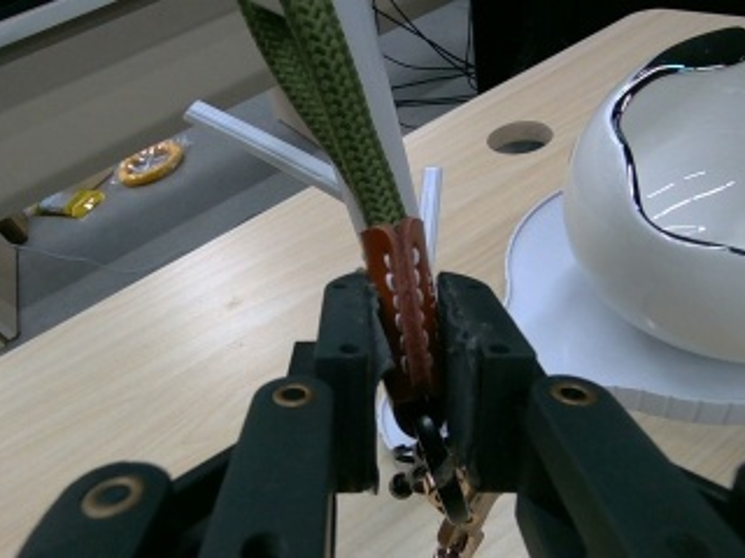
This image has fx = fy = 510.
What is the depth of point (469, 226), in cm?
33.4
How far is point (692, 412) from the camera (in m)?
0.204
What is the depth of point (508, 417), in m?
0.078
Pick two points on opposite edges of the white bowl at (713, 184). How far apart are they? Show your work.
Actual span ≈ 12.0 cm
Edges: (711, 33), (711, 354)
Span in pixels = 354 − 33 = 321 px
